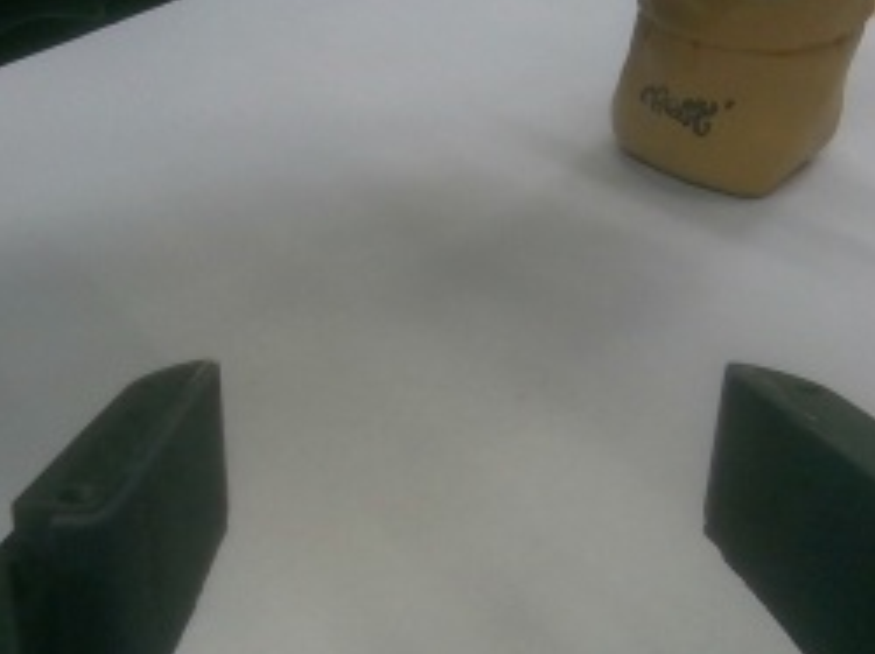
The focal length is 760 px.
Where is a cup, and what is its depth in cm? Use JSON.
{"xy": [740, 103], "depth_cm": 26.7}
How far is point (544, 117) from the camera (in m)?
0.35
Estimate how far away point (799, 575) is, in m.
0.08
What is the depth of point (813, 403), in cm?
8.7
